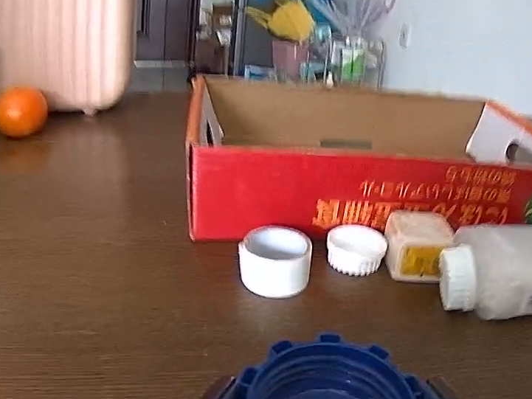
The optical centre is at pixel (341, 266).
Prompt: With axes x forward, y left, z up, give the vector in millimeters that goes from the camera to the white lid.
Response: (372, -16, 3)

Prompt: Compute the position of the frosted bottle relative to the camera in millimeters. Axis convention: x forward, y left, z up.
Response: (324, -110, -9)

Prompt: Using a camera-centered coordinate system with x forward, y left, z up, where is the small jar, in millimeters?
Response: (355, -52, 6)

